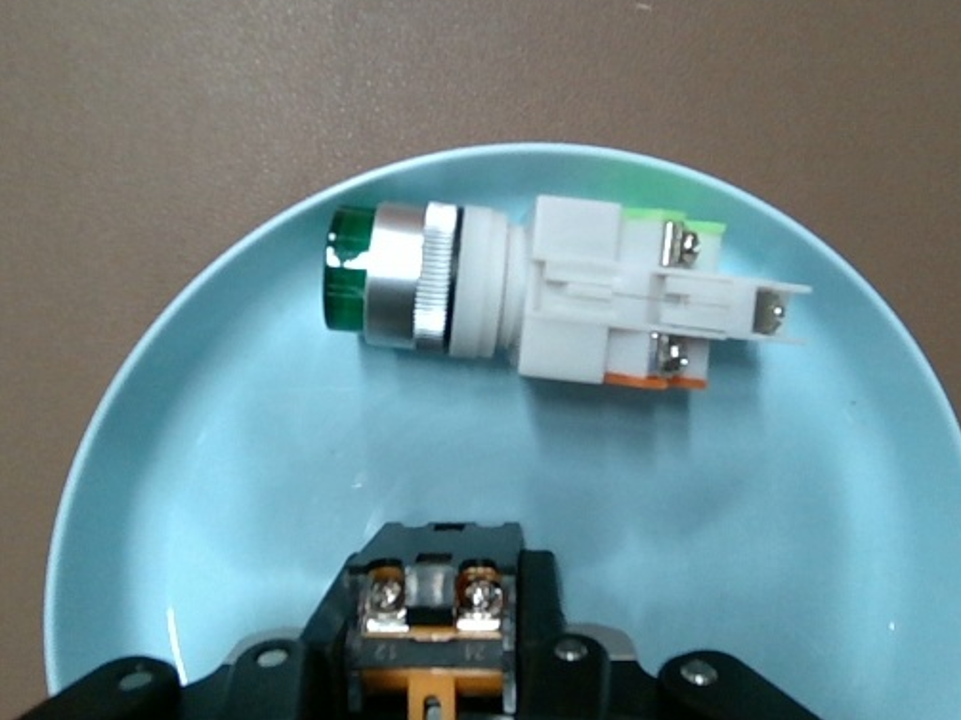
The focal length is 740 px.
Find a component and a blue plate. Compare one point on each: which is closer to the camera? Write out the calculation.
Component: at (597, 293), depth: about 12.3 cm
Blue plate: at (780, 518), depth: about 16.1 cm
Compare the depths: 12.3 < 16.1
Closer: component
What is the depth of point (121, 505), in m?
0.148
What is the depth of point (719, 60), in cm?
15.9
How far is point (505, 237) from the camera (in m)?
0.129
